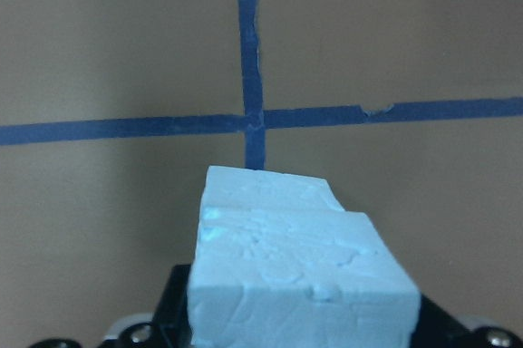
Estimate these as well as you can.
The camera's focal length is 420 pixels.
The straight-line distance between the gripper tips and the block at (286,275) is 4 centimeters.
